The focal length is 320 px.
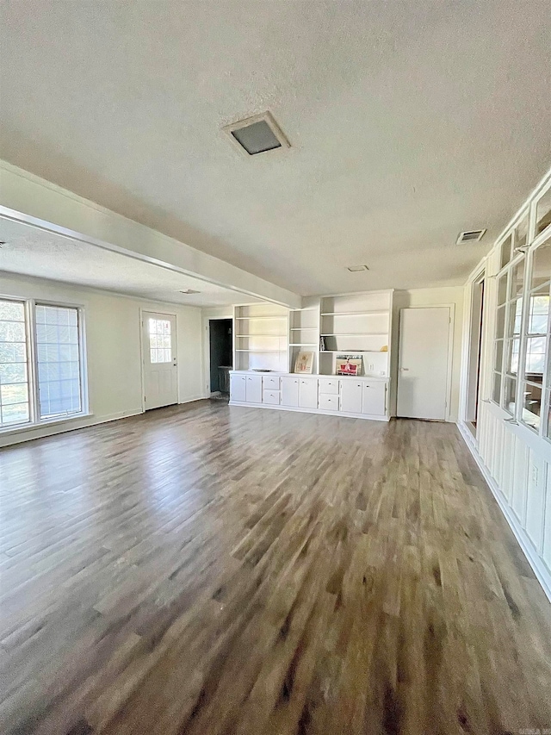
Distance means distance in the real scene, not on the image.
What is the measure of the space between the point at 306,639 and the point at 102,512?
6.70ft

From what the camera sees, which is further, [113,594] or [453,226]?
[453,226]

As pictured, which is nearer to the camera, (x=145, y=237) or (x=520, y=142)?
(x=520, y=142)

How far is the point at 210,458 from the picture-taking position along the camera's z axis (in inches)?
160

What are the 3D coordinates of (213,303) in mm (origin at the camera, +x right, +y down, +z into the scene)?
(-1491, -1543, 7668)

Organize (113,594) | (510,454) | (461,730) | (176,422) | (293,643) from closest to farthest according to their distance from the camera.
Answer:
(461,730) < (293,643) < (113,594) < (510,454) < (176,422)

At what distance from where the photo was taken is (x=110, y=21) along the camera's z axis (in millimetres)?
1061

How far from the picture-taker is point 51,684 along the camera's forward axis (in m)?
1.35

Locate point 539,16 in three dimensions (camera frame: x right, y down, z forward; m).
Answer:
(0.86, -1.14, 1.03)

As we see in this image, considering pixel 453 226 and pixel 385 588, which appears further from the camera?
pixel 453 226

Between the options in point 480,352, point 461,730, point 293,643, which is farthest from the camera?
point 480,352

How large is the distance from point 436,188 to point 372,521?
2.55 meters

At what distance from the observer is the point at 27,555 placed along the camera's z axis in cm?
220

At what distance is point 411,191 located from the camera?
7.24ft

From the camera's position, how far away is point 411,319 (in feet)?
20.2

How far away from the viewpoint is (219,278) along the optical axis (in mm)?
4035

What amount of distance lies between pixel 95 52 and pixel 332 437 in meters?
4.72

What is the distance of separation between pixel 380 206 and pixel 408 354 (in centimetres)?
433

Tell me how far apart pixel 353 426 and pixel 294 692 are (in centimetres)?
458

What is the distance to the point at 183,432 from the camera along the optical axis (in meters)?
5.36

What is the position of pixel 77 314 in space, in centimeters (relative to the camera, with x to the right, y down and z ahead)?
(-348, -94, 558)

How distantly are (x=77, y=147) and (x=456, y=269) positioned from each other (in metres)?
4.60

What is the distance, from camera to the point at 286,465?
12.6 ft
